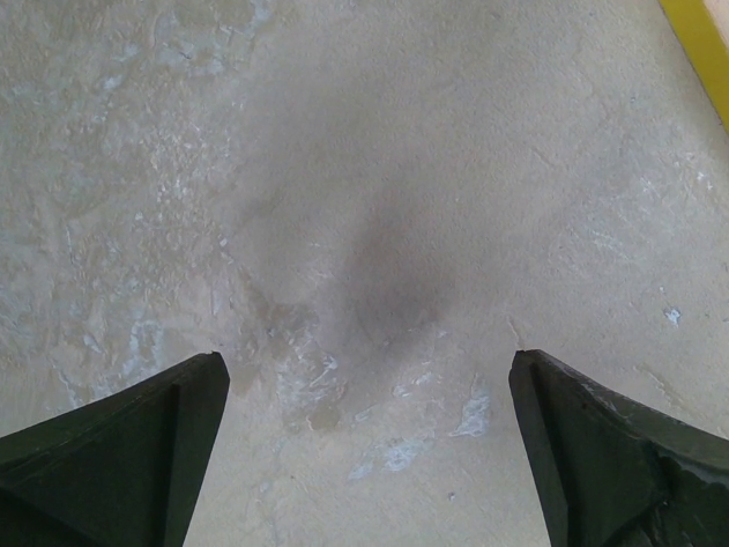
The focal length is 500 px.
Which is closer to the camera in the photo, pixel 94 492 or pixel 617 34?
pixel 94 492

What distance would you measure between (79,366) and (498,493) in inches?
7.17

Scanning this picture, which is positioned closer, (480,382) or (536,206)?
(536,206)

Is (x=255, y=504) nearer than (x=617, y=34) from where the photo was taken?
No

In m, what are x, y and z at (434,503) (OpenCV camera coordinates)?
(0.031, 0.101, 0.215)

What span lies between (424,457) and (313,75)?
156mm

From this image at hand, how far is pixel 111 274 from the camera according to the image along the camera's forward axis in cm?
19.3

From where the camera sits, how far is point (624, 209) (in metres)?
0.17

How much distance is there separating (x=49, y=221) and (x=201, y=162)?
0.06m

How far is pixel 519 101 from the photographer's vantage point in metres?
0.17

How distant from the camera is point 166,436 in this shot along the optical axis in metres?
0.11

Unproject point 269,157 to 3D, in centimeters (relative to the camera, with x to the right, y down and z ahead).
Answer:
(-3.3, -4.1, 17.8)

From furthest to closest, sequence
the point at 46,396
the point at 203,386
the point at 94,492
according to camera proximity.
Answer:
the point at 46,396 → the point at 203,386 → the point at 94,492

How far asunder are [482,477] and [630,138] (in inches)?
5.81

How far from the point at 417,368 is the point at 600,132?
110mm

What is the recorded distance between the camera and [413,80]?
168 mm

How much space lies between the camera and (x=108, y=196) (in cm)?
18.4

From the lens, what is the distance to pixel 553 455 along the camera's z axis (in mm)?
116

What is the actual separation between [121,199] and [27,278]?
0.05 m

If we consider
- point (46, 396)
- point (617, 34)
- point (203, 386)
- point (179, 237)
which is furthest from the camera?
point (46, 396)

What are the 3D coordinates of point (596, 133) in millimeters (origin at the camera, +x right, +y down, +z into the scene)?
(81, -49, 169)

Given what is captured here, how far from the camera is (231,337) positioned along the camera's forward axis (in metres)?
0.20

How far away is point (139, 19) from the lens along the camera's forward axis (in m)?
0.17
